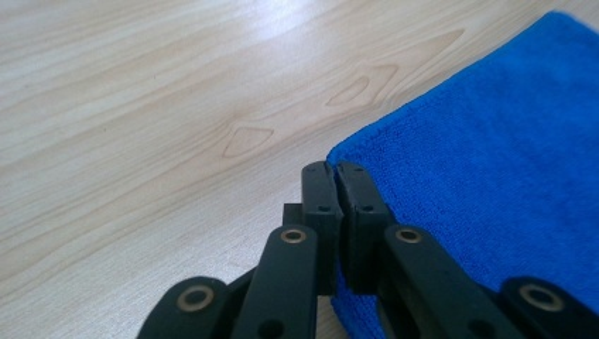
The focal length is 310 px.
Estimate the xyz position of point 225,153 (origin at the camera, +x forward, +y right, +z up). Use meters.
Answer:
(0.165, -0.040, 0.009)

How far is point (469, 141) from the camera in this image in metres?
0.178

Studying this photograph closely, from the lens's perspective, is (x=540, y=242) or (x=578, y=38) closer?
(x=540, y=242)

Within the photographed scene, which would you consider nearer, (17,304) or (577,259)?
(17,304)

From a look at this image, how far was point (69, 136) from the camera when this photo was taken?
16.0 centimetres

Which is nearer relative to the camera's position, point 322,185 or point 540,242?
point 322,185

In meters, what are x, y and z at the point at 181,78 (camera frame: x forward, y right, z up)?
(0.184, -0.071, 0.055)

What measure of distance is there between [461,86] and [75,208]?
229mm

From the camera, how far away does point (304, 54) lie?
20.3 cm

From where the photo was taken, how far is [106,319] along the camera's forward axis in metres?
0.125

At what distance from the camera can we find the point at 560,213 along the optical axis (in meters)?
0.163

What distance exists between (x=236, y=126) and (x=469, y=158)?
0.133 metres

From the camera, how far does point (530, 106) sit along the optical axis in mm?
195

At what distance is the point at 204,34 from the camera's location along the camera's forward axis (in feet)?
0.662

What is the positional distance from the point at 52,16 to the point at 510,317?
27.2 centimetres

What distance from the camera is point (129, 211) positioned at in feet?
0.479

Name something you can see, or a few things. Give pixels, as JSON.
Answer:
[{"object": "corner hem", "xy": [346, 297]}]

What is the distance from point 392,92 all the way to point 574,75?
0.132 meters
